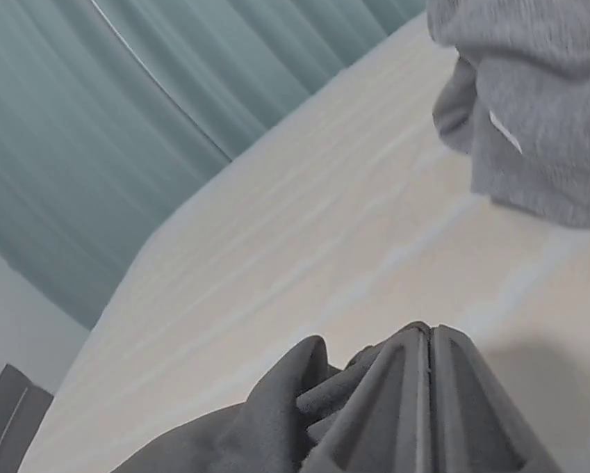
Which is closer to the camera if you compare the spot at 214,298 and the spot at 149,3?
The spot at 214,298.
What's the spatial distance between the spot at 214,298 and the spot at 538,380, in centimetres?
Around 36.5 cm.
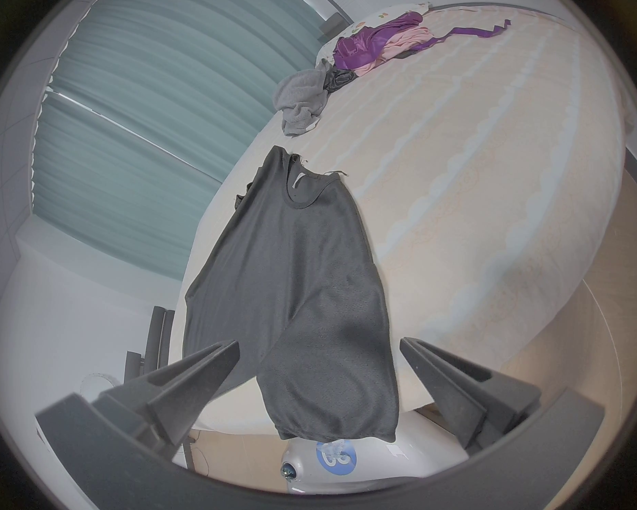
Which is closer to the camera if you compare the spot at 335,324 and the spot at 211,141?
The spot at 335,324.
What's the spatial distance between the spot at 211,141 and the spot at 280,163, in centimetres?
Around 139.7 cm.
